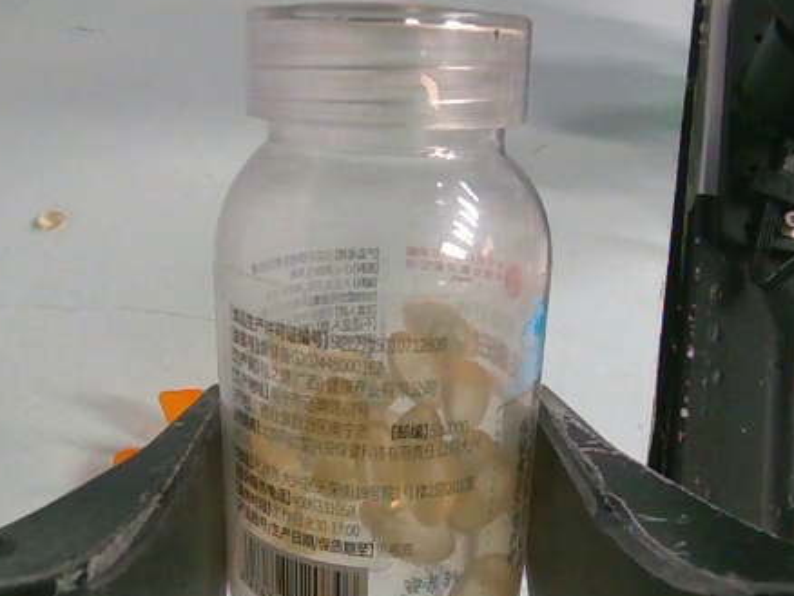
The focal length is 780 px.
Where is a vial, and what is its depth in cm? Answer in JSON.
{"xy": [383, 240], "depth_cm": 9.6}
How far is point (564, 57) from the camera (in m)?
0.489
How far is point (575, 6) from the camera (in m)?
0.508
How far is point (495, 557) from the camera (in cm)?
11.4
